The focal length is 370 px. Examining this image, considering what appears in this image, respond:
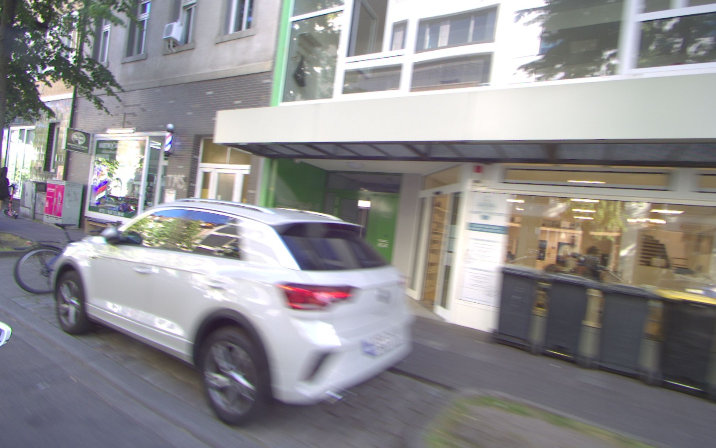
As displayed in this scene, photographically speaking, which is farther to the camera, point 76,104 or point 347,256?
point 76,104

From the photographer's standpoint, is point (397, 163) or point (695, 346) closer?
point (695, 346)

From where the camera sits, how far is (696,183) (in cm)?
463

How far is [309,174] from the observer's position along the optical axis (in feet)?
30.2

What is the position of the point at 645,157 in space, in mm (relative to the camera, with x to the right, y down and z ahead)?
(3626, -798, 4693)

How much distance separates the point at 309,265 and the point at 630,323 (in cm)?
402

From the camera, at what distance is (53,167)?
1490 centimetres

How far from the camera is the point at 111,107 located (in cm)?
1229

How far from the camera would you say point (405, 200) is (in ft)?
28.0

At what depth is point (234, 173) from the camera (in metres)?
9.37

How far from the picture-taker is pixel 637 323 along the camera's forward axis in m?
4.27

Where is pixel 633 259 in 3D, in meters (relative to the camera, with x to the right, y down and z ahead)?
(6.75, 0.83, 9.04)

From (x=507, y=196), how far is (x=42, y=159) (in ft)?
57.3

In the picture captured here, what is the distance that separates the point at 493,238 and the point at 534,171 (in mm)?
1153

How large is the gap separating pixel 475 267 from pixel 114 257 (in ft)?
15.9

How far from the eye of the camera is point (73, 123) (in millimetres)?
13629

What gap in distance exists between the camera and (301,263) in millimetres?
2702

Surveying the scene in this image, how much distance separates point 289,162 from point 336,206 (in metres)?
1.69

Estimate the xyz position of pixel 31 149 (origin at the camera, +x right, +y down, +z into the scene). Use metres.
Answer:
(-13.37, -2.93, 15.34)

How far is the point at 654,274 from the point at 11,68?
17.4 meters

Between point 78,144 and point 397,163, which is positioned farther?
point 78,144

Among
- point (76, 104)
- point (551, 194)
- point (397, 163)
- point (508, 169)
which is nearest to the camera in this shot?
point (551, 194)

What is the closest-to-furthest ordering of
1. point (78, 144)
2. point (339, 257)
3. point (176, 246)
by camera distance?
point (339, 257) < point (176, 246) < point (78, 144)
